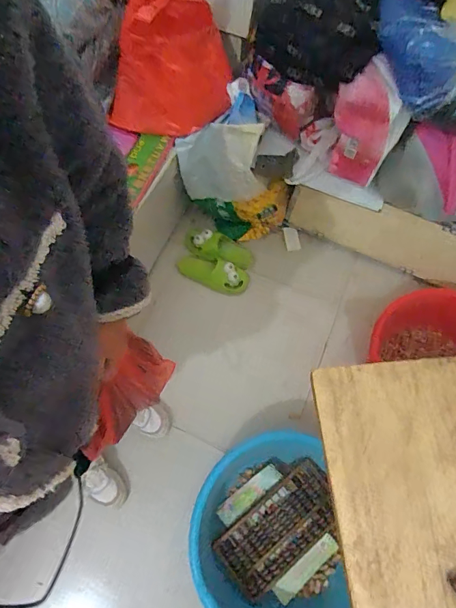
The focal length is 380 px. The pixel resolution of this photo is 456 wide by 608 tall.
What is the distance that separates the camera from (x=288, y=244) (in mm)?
1372

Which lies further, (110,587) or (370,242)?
(370,242)

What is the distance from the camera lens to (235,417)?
1.175m

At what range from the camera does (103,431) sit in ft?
2.127

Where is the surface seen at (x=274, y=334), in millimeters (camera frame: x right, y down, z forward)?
(158, 104, 1295)

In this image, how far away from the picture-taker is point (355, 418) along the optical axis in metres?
0.694

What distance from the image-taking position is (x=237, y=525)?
1.031m

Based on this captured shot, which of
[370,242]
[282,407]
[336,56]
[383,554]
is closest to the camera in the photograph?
[383,554]

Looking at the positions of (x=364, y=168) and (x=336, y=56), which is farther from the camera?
(x=364, y=168)

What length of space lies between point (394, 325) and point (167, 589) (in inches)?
40.15

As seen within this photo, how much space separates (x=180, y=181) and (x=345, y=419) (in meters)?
0.841

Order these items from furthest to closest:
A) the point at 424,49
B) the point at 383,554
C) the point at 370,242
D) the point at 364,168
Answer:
1. the point at 370,242
2. the point at 364,168
3. the point at 424,49
4. the point at 383,554

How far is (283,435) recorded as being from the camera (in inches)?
42.19

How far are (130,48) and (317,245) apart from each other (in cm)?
85.2

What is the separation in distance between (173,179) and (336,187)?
19.20 inches

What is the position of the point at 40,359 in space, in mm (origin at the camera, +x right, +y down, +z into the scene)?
(-118, 35, 238)

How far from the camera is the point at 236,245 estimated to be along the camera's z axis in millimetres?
1357

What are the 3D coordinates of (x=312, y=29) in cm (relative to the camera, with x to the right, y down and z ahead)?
(20.2, -65.3, 89.6)

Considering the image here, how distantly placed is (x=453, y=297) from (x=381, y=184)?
41.4 centimetres

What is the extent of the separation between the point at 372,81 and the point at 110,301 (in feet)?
2.790

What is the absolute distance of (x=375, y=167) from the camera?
3.336ft

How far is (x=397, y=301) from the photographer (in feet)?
4.022

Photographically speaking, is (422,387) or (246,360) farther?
(246,360)
